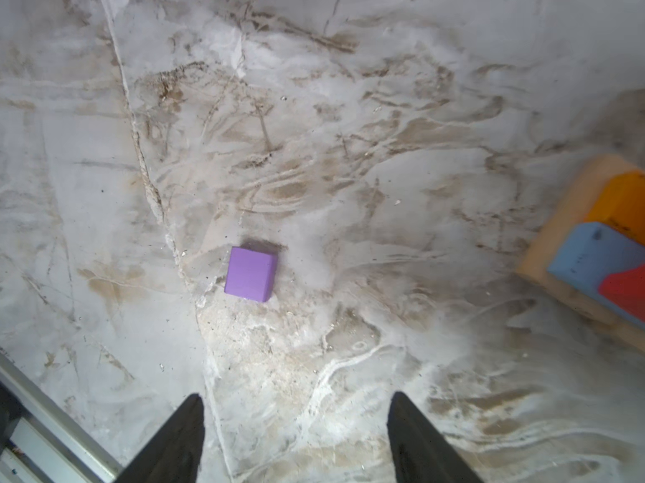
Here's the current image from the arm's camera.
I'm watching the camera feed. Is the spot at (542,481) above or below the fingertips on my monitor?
In the camera image, the spot at (542,481) is below the fingertips.

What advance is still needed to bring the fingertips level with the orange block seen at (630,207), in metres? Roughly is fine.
Projected onto the approach axis, the distance from the fingertips to the orange block seen at (630,207) comes to 0.07 m.

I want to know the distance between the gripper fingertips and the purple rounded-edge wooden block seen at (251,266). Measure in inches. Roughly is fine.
The purple rounded-edge wooden block seen at (251,266) lies roughly 4 in from the fingertips.

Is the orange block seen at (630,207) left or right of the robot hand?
In this image, the orange block seen at (630,207) sits on the gripper's right.

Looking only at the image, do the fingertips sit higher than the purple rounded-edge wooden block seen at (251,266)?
No.

